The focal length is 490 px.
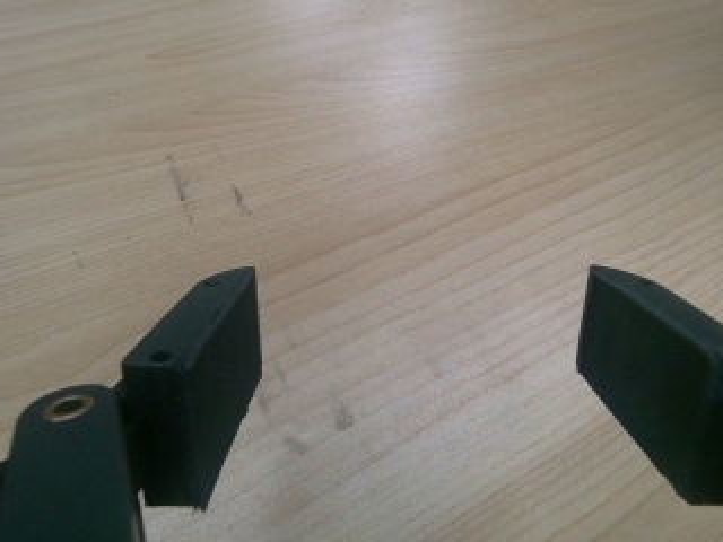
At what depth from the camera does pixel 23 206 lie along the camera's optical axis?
7.69 inches

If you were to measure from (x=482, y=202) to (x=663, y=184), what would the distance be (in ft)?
0.282

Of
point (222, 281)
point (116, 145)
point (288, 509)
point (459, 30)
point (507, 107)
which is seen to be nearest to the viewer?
point (222, 281)

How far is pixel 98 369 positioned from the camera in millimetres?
157

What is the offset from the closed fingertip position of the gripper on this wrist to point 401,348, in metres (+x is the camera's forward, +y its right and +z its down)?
(0.052, 0.002, 0.019)

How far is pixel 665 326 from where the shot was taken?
0.247ft

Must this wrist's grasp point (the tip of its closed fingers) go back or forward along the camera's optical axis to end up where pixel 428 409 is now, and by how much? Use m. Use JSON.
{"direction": "forward", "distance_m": 0.040}

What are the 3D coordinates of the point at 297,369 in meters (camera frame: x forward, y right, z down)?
(0.160, -0.021, 0.032)

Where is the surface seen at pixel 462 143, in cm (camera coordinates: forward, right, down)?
(22.6, 4.7, -5.9)

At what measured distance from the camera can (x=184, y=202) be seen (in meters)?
0.199

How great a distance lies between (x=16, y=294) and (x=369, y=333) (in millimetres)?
124

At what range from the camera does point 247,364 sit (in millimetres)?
95

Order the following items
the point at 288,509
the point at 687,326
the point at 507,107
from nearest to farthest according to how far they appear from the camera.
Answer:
the point at 687,326, the point at 288,509, the point at 507,107

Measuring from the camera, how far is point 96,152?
0.214 m

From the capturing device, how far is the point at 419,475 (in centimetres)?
14.2

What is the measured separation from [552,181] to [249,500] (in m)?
0.173

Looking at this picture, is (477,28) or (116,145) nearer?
(116,145)

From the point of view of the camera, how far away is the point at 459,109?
241mm

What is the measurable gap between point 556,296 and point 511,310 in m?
0.019

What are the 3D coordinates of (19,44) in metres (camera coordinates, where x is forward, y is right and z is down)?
(0.259, -0.179, -0.119)

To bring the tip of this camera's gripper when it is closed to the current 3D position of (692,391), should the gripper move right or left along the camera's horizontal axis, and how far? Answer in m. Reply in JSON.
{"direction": "right", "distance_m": 0.036}

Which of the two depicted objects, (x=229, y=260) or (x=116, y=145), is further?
(x=116, y=145)

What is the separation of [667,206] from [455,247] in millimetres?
99

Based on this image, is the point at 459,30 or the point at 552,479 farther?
the point at 459,30

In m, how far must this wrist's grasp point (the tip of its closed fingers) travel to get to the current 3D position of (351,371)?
0.055

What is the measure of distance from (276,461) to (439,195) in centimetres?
12.3

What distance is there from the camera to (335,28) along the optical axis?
0.281m
